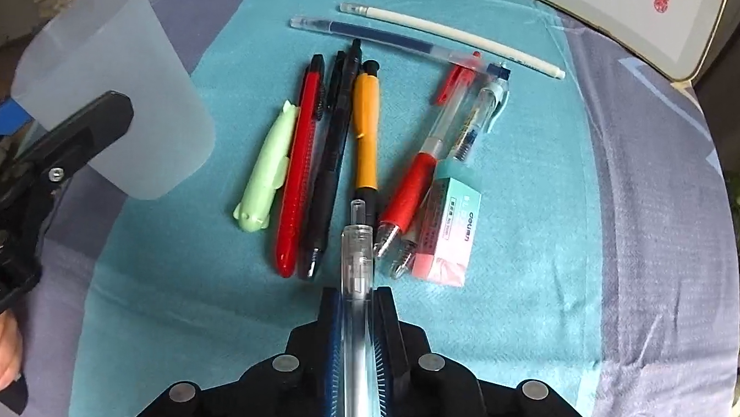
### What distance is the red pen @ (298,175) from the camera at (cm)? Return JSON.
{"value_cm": 14.8}

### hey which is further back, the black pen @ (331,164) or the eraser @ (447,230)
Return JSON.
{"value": "black pen"}

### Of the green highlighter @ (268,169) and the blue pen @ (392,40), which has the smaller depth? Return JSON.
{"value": "green highlighter"}

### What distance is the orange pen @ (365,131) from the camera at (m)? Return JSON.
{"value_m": 0.159}

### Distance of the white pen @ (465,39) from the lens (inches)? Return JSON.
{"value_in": 7.4}

